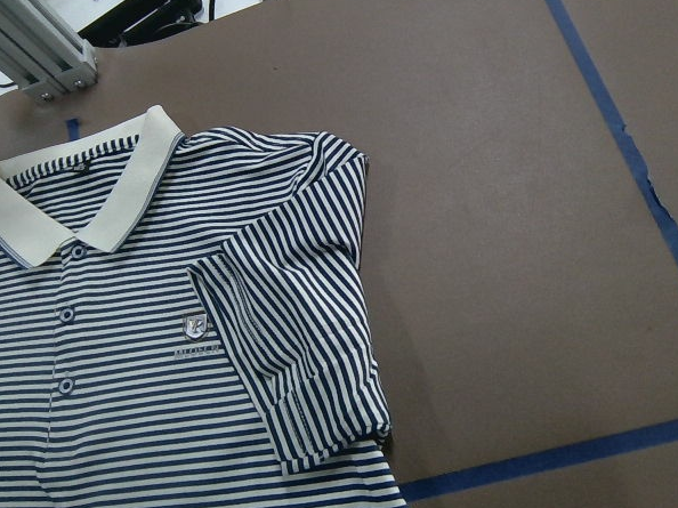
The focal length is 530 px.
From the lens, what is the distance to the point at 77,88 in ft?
1.528

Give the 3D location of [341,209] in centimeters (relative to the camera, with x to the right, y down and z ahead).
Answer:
(0.2, -2.9, 34.5)

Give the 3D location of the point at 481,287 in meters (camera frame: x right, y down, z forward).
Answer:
(0.087, 0.020, 0.321)

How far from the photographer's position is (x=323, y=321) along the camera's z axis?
0.310m

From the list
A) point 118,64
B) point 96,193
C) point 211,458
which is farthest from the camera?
point 118,64

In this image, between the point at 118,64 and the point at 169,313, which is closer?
the point at 169,313

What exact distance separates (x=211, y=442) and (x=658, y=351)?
0.262m

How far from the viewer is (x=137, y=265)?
390mm

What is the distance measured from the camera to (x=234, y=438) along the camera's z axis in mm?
323

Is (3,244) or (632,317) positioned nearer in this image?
(632,317)

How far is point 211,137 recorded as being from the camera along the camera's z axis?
402mm

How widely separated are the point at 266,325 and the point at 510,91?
23.0 cm

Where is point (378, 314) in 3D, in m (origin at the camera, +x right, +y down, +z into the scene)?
(0.025, 0.038, 0.334)

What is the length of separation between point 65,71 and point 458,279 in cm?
37.2

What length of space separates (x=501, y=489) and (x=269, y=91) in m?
0.323

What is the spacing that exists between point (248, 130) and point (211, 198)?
62 mm

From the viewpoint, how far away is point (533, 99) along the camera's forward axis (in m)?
0.357

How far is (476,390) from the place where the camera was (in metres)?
0.301

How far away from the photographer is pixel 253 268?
344 mm

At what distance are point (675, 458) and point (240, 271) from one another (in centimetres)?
26.7

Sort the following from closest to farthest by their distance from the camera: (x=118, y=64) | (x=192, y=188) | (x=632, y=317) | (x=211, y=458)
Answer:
(x=632, y=317)
(x=211, y=458)
(x=192, y=188)
(x=118, y=64)

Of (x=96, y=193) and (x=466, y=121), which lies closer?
(x=466, y=121)

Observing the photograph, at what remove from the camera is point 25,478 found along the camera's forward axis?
346 millimetres
